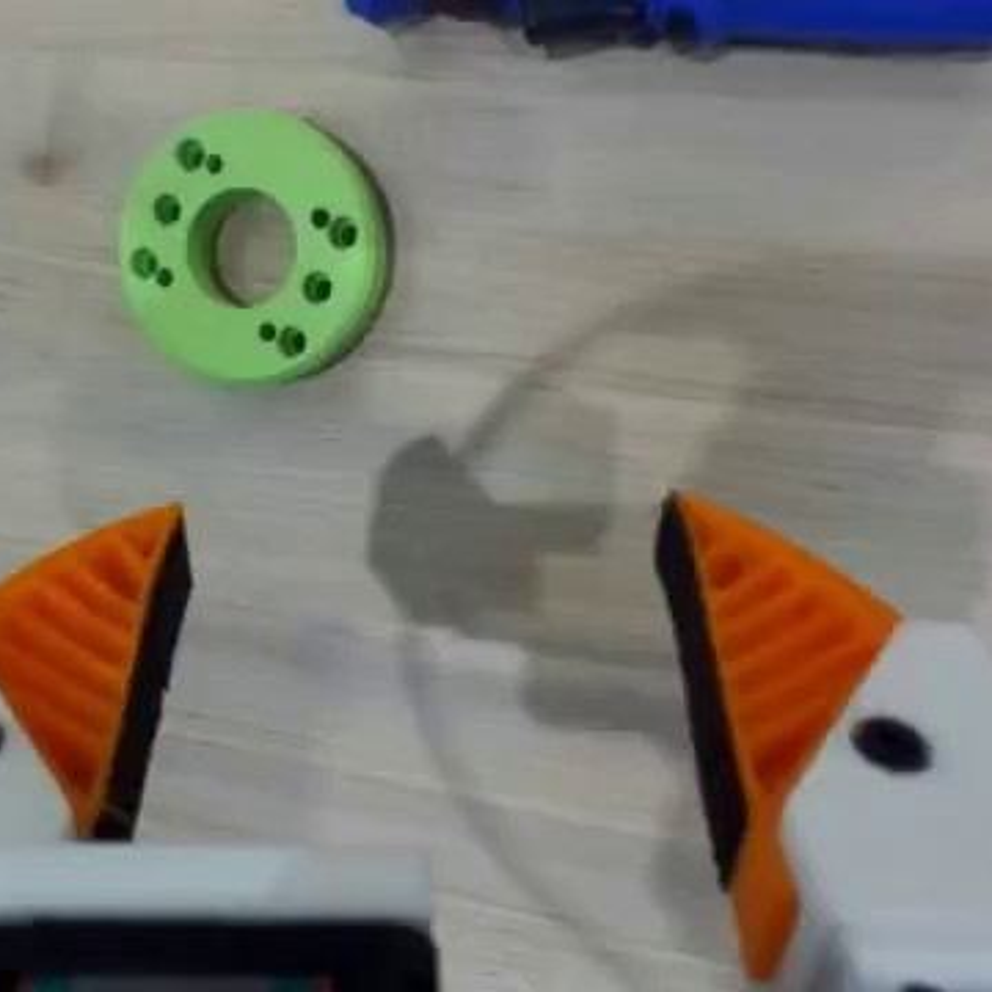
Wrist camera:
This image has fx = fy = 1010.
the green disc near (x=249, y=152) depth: 0.32 m
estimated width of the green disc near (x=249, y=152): 0.09 m
